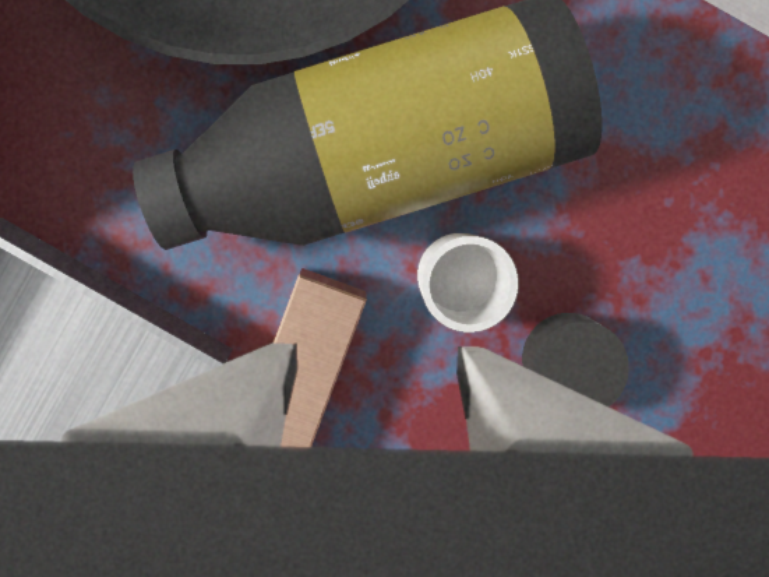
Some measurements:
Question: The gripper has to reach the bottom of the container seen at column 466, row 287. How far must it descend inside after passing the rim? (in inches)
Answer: 0.8

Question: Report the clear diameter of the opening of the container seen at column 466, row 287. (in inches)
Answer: 1.1

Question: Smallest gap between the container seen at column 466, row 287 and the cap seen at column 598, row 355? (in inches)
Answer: 0.7

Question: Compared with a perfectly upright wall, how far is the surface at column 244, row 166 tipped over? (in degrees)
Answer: 63

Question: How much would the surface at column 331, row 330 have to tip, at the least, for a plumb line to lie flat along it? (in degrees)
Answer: 90

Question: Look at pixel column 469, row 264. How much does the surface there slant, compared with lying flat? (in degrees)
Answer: 0

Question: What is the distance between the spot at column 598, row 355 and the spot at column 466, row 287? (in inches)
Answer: 2.0

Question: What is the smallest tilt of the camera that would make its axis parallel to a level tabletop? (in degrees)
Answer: 81

